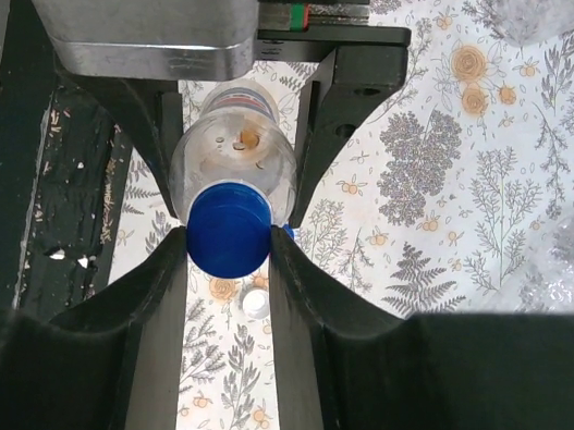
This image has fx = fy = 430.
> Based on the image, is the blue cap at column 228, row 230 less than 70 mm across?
yes
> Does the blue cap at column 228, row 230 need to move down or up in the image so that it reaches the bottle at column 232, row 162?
up
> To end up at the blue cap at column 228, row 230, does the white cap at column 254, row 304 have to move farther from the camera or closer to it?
closer
